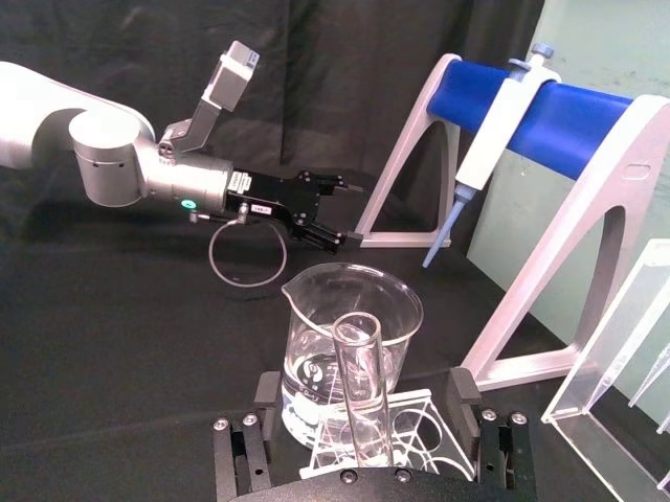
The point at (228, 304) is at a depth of 45 cm.
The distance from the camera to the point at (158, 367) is 36 cm.
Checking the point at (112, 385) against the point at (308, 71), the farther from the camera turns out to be the point at (308, 71).
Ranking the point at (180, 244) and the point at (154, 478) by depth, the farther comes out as the point at (180, 244).
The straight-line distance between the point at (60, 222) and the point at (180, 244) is 16 cm.
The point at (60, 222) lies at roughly 53 cm from the camera.
